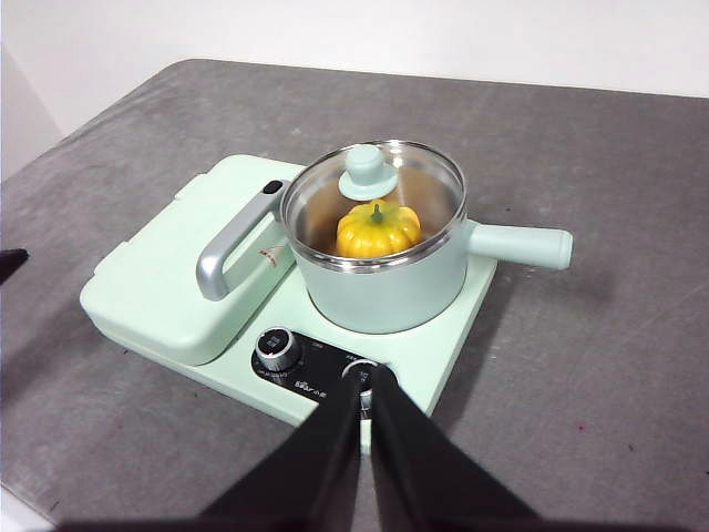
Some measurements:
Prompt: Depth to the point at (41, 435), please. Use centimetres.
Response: Depth: 48.6 cm.

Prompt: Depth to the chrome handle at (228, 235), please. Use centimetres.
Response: Depth: 45.2 cm.

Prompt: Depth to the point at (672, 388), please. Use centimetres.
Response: Depth: 41.7 cm.

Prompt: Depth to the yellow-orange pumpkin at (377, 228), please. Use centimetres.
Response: Depth: 45.5 cm.

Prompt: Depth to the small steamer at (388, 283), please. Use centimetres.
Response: Depth: 38.7 cm.

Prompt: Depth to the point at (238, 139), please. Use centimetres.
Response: Depth: 82.1 cm.

